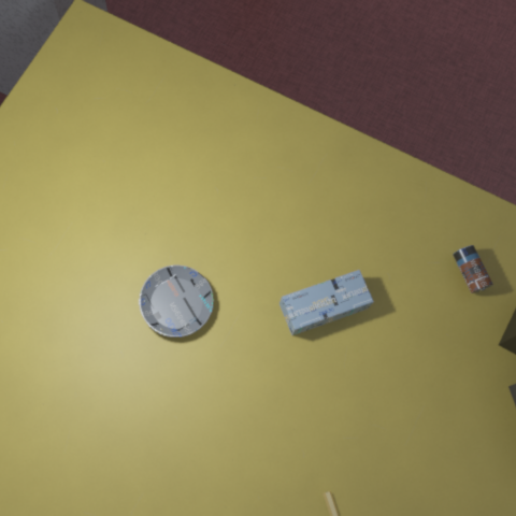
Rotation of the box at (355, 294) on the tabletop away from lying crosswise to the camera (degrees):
21
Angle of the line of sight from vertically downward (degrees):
18
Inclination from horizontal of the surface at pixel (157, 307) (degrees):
2
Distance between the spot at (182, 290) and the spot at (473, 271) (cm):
33.1
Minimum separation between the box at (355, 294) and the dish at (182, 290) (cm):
7.6
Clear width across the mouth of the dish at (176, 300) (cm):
8.1
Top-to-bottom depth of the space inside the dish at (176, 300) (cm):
1.3
